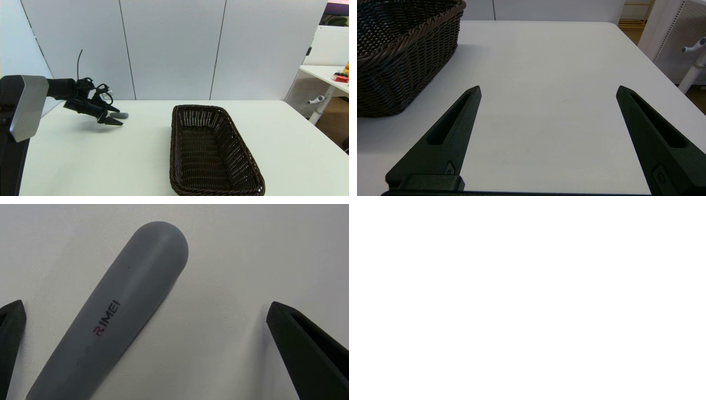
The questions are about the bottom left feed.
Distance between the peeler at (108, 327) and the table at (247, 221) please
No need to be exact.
9 centimetres.
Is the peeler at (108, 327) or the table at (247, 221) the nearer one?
The peeler.
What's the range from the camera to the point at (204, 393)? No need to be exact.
13 centimetres.
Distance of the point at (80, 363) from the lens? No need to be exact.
11 centimetres.
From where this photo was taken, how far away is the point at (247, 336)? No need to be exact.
14 centimetres.
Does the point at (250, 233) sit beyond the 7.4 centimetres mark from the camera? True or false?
True.
